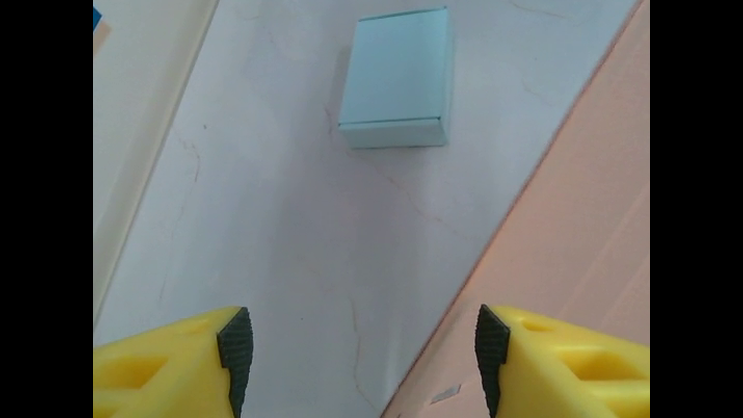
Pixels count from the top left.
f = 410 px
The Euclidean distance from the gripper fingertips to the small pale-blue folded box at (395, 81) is thirty-four centimetres.
